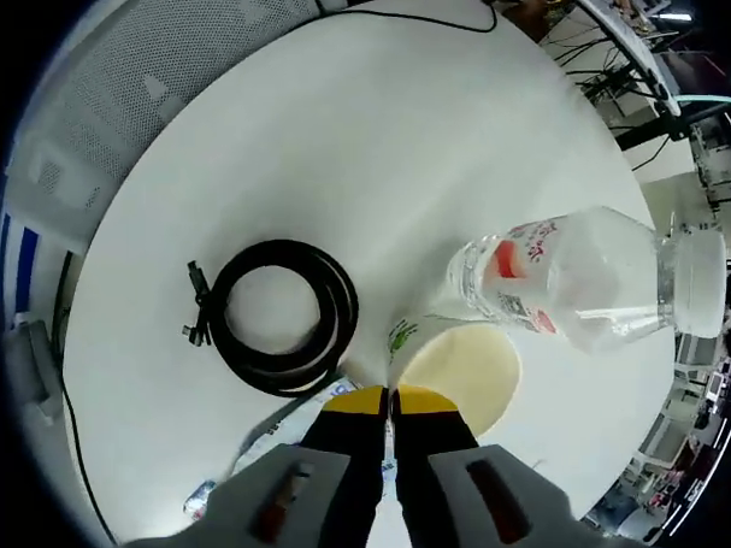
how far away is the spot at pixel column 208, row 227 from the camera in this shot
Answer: 171 mm
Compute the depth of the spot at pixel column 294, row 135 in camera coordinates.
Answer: 176 mm
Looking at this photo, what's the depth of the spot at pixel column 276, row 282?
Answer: 177 mm
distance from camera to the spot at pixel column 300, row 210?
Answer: 178 mm
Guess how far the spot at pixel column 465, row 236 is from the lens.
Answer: 189 mm
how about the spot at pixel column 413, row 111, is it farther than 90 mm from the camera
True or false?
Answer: true
